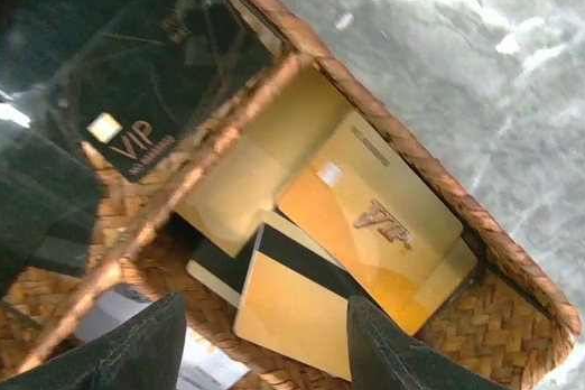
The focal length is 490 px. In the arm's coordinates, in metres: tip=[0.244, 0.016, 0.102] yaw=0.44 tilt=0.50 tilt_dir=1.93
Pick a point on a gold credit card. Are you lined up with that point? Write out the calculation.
Gold credit card: pixel (358, 200)
Spot straight below the gripper: (262, 245)
Offset right in the picture: about 0.043 m
Offset up in the picture: about 0.012 m
Picture right, in the arm's axes = (cos(yaw), sin(yaw)) = (cos(0.44), sin(0.44)) = (0.905, 0.426)
Picture up, in the arm's axes = (-sin(yaw), cos(yaw)) = (-0.426, 0.905)
Move = offset right * picture right + offset up * picture up = 0.043 * (0.905, 0.426) + 0.012 * (-0.426, 0.905) = (0.034, 0.029) m
Goal = tip + move = (0.244, 0.016) + (0.034, 0.029) = (0.278, 0.045) m
Distance to move = sqrt(0.034^2 + 0.029^2) = 0.045 m
Lined up (within 0.02 m)? 0.045 >= 0.02, so no
